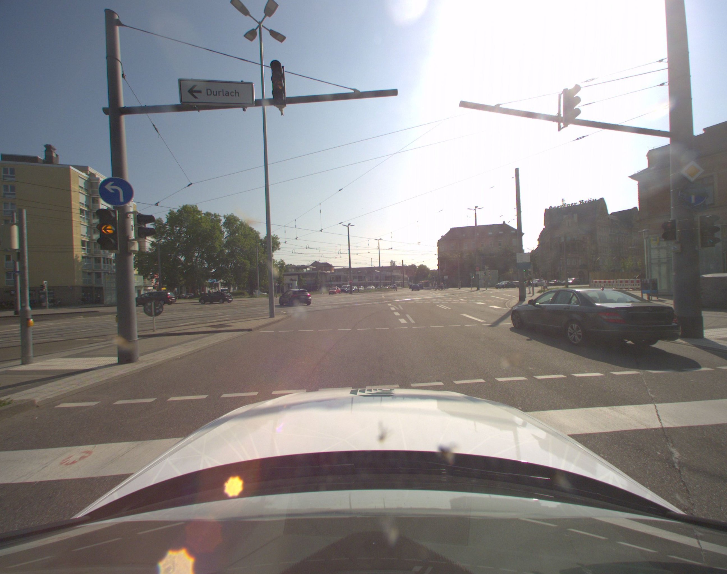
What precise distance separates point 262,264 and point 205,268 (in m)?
12.8

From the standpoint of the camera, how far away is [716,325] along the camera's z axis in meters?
8.27

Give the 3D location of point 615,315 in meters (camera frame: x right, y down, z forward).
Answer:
(5.15, 0.61, 5.68)

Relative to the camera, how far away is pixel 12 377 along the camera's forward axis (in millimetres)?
5085

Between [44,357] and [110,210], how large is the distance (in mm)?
4535

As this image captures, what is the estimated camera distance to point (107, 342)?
8571 mm

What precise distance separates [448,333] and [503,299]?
1762cm

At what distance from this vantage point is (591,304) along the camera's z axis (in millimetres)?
6389

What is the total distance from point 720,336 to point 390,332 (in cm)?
863

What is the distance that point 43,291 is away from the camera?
43729 millimetres

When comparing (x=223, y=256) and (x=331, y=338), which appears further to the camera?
(x=223, y=256)

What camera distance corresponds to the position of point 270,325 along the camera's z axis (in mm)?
11022

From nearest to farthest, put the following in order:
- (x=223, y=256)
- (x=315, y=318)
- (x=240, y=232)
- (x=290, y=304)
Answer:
(x=315, y=318)
(x=290, y=304)
(x=223, y=256)
(x=240, y=232)

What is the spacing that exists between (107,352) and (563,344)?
11605 mm

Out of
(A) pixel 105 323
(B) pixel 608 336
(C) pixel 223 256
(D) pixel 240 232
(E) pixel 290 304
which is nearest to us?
(B) pixel 608 336

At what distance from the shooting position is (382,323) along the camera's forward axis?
453 inches

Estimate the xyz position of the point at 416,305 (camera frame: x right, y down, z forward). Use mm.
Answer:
(3519, 1454, 19815)

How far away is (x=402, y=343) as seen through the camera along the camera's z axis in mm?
7152

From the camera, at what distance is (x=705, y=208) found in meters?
22.3

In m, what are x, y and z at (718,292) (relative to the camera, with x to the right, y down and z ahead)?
(14.72, 0.28, 11.46)

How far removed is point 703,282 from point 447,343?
13.6m

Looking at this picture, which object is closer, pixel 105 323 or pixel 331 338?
pixel 331 338

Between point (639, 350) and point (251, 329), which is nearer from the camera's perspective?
point (639, 350)
